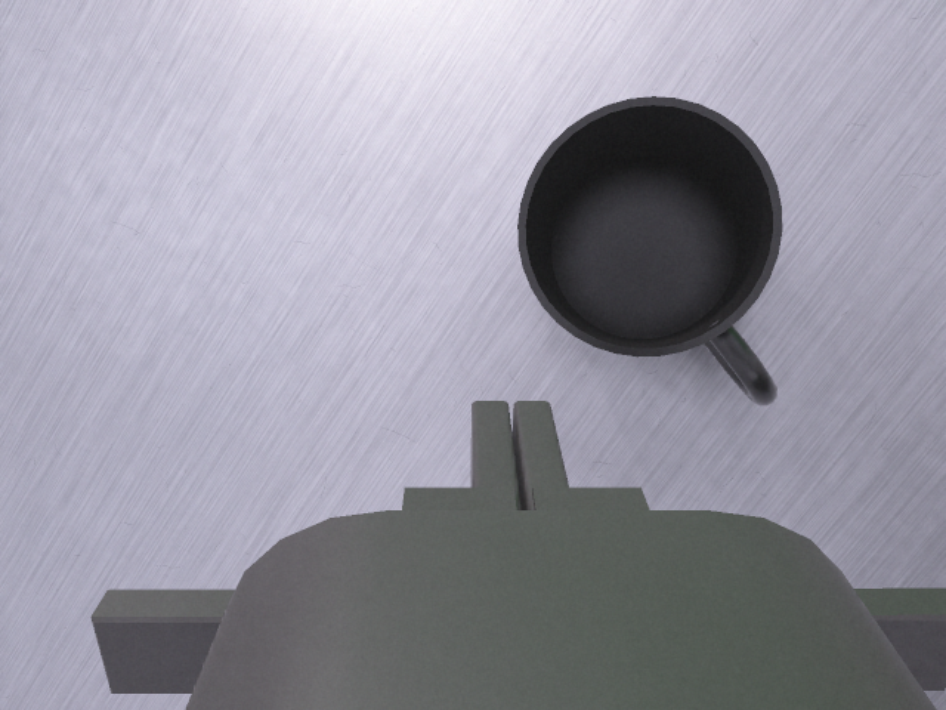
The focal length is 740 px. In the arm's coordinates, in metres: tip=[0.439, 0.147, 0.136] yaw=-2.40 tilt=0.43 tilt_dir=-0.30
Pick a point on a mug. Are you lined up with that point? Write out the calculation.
Mug: at (654, 232)
Going straight down, the gripper lands at: (580, 363)
Gap right in the image ≈ 0.033 m
Gap up in the image ≈ 0.062 m
Image right, in the arm's axes = (cos(yaw), sin(yaw)) = (cos(-2.40), sin(-2.40)) = (-0.737, -0.675)
Image up, in the arm's axes = (-sin(yaw), cos(yaw)) = (0.675, -0.737)
Move = gap right * image right + gap up * image up = 0.033 * (-0.737, -0.675) + 0.062 * (0.675, -0.737) = (0.018, -0.068) m
New position = tip + move = (0.439, 0.147) + (0.018, -0.068) = (0.457, 0.079) m
Distance to move = sqrt(0.018^2 + (-0.068)^2) = 0.070 m
Lined up (within 0.02 m)? 0.070 >= 0.02, so no
